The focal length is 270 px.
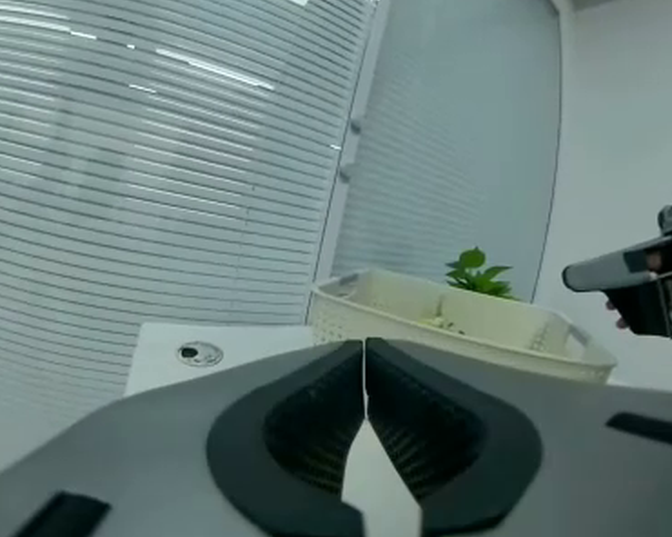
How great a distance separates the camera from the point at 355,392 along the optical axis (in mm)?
108

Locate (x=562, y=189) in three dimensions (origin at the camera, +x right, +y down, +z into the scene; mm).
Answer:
(1077, -339, 1011)

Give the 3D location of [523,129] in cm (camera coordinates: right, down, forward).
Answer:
(71.6, -51.0, 80.6)

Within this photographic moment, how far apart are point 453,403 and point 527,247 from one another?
120.0 centimetres

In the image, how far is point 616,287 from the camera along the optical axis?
0.17 metres

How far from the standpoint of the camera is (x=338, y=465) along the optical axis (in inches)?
3.97

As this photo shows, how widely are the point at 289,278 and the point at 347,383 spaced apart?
46.7cm

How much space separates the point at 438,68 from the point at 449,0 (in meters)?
0.26

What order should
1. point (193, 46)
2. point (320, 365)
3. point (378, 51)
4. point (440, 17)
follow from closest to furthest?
1. point (320, 365)
2. point (193, 46)
3. point (378, 51)
4. point (440, 17)

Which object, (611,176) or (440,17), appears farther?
(611,176)

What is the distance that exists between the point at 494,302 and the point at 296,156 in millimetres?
458

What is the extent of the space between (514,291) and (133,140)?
50.58 inches

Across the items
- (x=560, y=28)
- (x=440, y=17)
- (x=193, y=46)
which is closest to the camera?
(x=193, y=46)

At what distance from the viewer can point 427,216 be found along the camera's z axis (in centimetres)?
68.3

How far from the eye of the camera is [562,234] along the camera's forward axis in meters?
1.02

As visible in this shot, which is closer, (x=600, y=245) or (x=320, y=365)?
(x=320, y=365)

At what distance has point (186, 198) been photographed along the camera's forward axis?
43.4 centimetres

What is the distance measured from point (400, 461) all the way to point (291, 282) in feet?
1.58

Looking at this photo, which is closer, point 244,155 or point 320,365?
point 320,365

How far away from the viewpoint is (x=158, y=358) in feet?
1.13

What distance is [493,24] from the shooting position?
0.62m

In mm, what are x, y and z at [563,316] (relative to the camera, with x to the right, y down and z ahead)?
(350, 91, 349)

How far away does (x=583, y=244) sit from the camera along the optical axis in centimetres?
94.8
